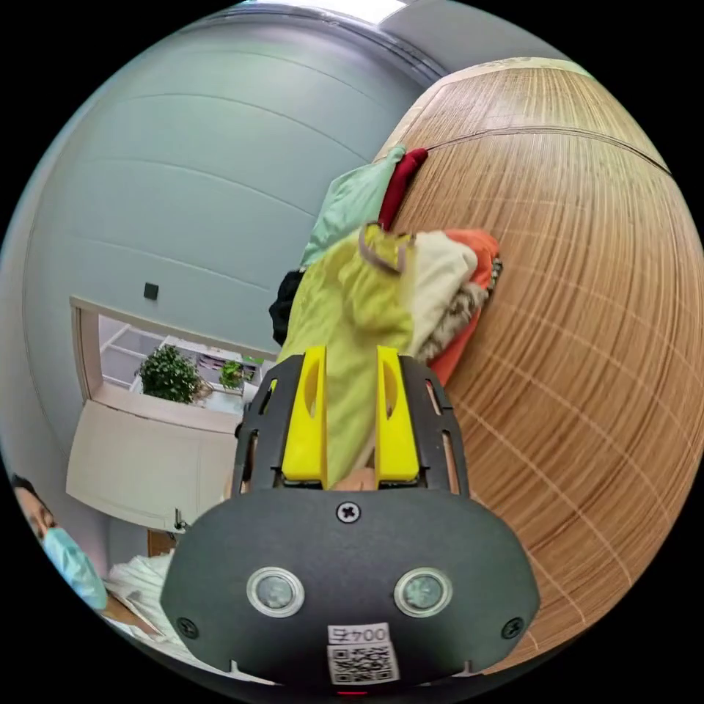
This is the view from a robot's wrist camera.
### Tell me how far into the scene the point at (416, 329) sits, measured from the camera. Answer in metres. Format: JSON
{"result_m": 0.220}

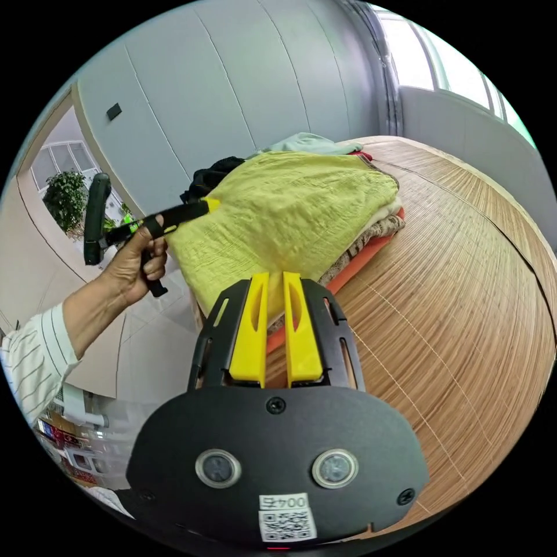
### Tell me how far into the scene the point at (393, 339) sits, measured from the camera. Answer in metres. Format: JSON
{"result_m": 0.193}

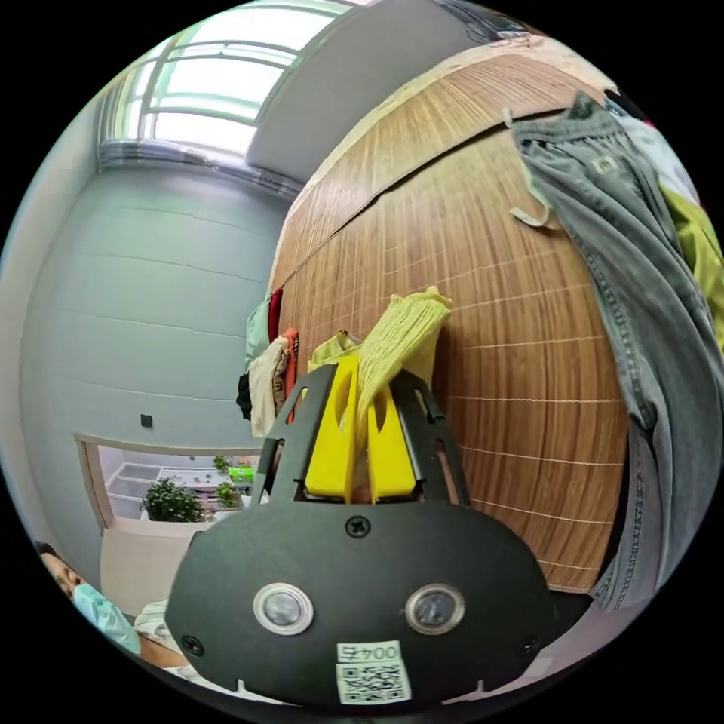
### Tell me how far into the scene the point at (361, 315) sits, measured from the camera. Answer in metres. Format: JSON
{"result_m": 0.477}

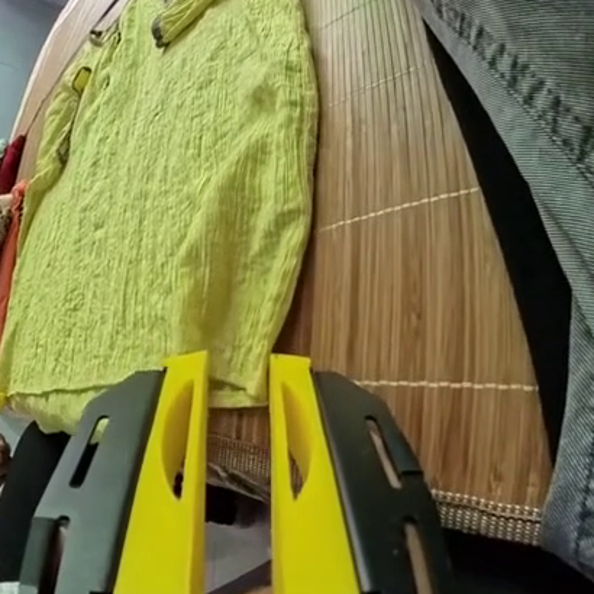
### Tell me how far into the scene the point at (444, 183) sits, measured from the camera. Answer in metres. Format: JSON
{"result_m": 0.152}

